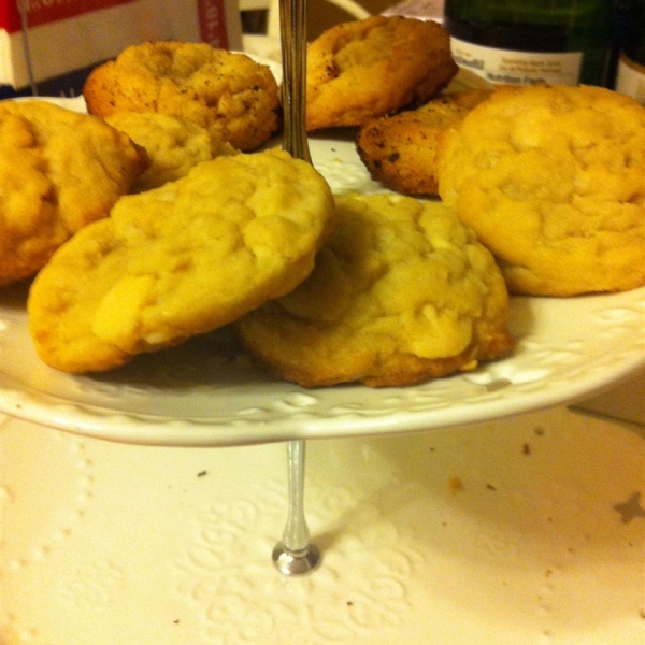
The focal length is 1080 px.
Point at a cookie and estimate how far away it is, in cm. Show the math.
Position in the image: (180, 260)
Edge pixels: (31, 335), (326, 185)
Span in pixels = √((326 - 31)² + (335 - 185)²) = 331 px
True span ≈ 7.3 cm
Distance = focal length · true span / span in pixels = 1080 · 7.3 / 331 = 23.8 cm
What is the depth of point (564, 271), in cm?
26.9
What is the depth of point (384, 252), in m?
0.262
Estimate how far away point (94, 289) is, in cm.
24.5
